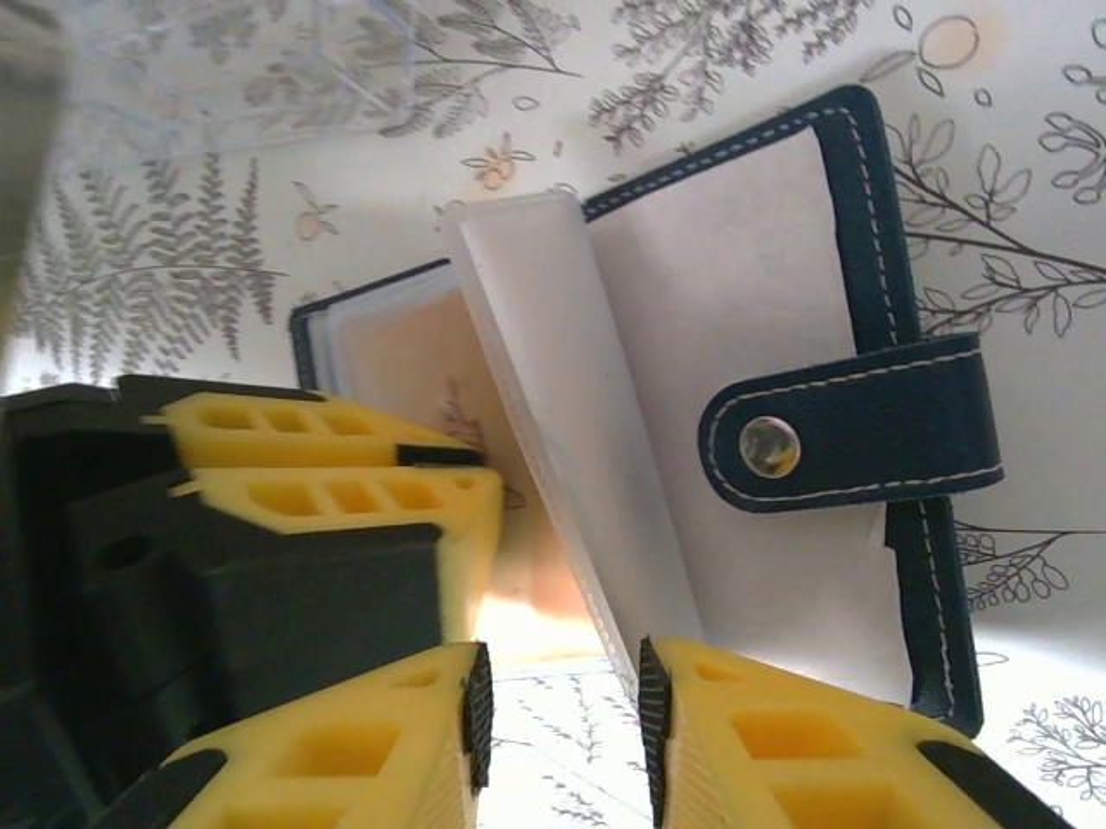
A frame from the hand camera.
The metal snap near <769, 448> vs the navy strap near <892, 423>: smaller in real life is the metal snap.
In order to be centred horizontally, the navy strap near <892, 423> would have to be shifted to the left.
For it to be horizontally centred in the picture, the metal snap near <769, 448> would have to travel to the left.
